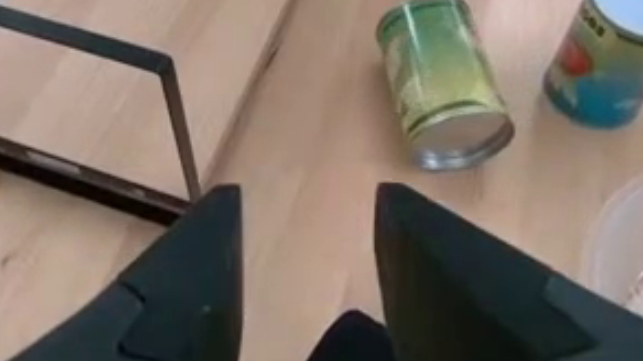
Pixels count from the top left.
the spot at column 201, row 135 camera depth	436 millimetres
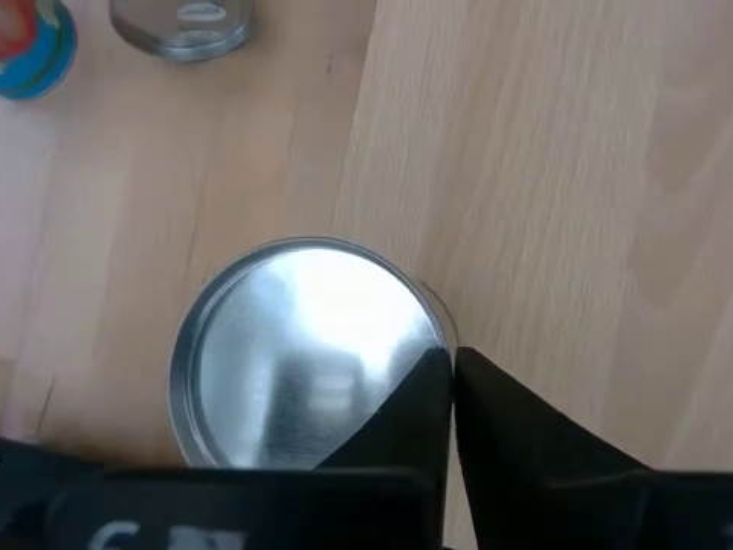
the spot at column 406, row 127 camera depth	218 millimetres
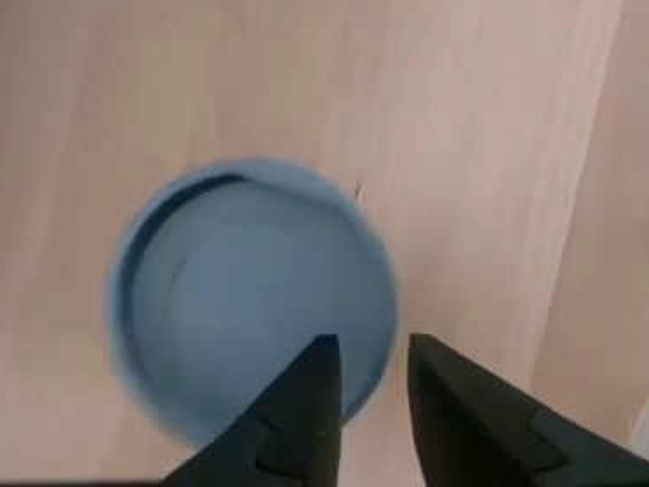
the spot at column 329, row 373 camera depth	86 millimetres
